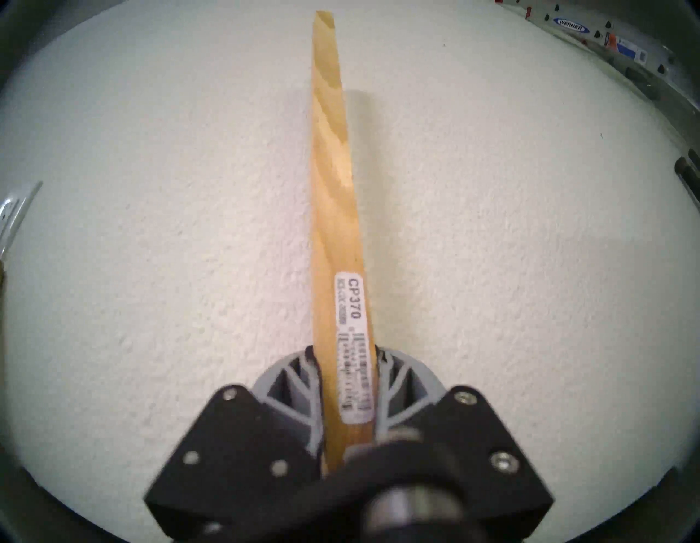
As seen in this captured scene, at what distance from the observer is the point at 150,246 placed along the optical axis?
15.5cm

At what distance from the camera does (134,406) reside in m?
0.111

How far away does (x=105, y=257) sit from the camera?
0.485 ft

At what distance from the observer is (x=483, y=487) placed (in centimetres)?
4.7

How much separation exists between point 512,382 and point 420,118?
0.790 feet

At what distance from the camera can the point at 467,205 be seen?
0.195 meters

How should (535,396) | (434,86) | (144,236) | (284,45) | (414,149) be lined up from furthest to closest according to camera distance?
1. (284,45)
2. (434,86)
3. (414,149)
4. (144,236)
5. (535,396)

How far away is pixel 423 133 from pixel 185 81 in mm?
271

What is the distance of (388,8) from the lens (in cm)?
47.8

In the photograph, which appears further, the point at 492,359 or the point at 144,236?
the point at 144,236

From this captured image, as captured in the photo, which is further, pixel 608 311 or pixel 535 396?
pixel 608 311

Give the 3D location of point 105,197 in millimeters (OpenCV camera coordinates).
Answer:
(-185, -55, 172)

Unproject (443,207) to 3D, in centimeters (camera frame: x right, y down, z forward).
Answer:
(7.0, -4.6, 19.1)

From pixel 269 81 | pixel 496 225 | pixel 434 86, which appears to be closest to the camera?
pixel 496 225

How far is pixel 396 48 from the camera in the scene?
0.342 metres

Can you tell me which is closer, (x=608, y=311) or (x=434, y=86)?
(x=608, y=311)

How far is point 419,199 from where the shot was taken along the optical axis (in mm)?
193

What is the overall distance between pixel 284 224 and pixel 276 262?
0.029 metres

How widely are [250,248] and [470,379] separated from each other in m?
0.145

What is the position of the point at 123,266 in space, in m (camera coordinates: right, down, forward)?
(-0.139, -0.002, 0.146)

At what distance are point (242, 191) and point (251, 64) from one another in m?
0.219

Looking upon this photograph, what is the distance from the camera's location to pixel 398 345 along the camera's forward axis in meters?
0.138

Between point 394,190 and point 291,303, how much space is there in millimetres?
113
